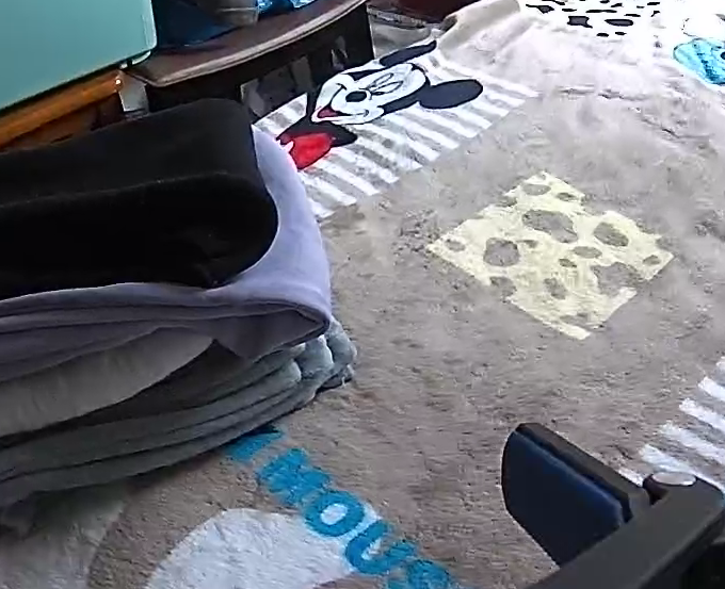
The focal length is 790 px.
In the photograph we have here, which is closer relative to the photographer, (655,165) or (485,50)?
(655,165)

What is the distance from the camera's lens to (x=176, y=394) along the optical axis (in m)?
0.40

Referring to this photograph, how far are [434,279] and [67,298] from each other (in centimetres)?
28.0

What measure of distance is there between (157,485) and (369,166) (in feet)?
1.15

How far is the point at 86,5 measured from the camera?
101.6cm

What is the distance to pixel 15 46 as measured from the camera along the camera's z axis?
976 millimetres

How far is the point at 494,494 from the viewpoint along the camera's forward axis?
0.42m

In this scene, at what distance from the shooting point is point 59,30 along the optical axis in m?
1.01

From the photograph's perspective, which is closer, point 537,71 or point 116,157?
point 116,157

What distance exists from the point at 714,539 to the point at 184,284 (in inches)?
11.98

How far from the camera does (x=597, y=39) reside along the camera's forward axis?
0.83m

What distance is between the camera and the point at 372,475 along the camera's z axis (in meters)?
0.44

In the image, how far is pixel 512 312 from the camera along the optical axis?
52.6 centimetres

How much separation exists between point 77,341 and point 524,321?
289mm

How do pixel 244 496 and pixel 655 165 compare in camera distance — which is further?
pixel 655 165

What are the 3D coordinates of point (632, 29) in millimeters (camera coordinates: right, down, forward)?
(319, -297, 849)

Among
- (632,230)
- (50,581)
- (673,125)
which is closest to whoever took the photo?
(50,581)

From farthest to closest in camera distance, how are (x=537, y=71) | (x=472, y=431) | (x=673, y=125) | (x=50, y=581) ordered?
(x=537, y=71)
(x=673, y=125)
(x=472, y=431)
(x=50, y=581)

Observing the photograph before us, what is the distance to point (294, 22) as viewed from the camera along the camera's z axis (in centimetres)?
120.1

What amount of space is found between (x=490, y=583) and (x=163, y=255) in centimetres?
22.8

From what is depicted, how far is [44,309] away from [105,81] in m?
0.84

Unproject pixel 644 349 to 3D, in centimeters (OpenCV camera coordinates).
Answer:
(18.2, 3.7, 49.1)

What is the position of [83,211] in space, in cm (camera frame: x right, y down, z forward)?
(-12.7, -3.7, 34.7)
